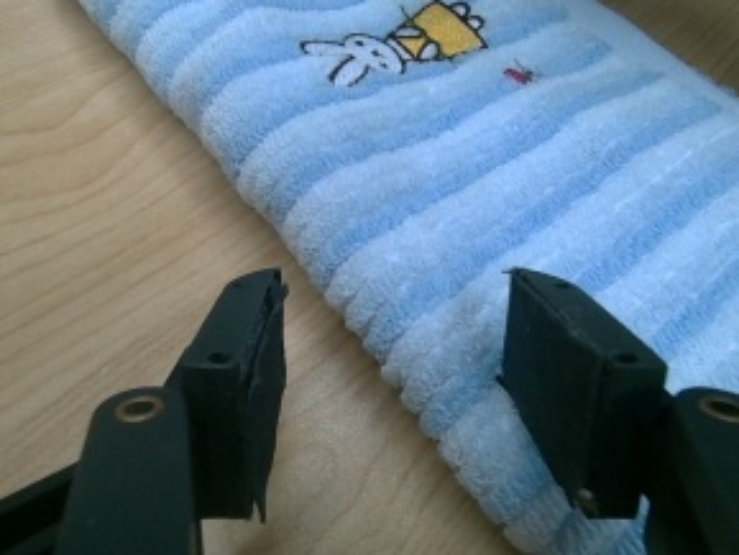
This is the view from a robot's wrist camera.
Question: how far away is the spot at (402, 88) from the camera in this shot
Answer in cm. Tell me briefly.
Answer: The distance from the camera to the spot at (402, 88) is 14.5 centimeters.

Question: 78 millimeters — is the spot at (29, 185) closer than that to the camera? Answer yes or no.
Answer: no

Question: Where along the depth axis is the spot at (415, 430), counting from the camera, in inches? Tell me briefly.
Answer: The spot at (415, 430) sits 4.5 inches from the camera.

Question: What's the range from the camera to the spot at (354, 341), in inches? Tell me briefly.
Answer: Looking through the camera, the spot at (354, 341) is about 4.9 inches away.

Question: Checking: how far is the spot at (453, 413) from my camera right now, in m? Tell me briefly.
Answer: The estimated depth of the spot at (453, 413) from the camera is 0.102 meters.

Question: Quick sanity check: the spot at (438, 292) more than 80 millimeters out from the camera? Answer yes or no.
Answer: yes

